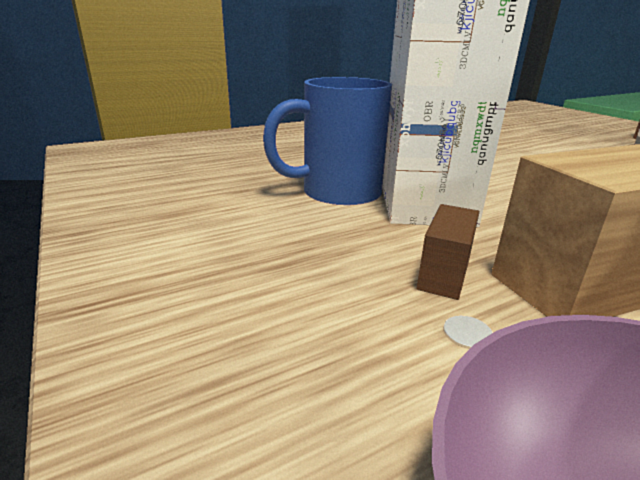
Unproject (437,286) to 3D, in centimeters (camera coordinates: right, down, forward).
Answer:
(6.5, 2.6, 23.2)

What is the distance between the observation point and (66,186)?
0.370 meters

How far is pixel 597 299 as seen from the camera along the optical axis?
20.8 cm

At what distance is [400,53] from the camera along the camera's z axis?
11.82 inches

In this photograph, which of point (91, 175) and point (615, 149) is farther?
point (91, 175)

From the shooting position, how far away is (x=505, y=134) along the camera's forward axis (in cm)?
57.8

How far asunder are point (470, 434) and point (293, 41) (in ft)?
8.281

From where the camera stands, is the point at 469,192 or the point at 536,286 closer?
the point at 536,286

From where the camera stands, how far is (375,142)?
33.0 cm

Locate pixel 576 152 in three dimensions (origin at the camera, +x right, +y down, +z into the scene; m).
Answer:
(0.139, -0.047, 0.228)

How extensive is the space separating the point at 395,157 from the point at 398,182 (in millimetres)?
19

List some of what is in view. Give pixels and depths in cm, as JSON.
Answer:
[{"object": "coin", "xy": [465, 330], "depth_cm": 20.6}]

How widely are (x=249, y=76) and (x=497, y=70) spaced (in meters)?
2.382

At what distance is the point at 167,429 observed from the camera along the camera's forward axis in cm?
15.6

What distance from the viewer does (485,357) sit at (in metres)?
0.142

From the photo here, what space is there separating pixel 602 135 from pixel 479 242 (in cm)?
43.1

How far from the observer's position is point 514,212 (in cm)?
23.0

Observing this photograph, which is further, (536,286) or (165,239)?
(165,239)
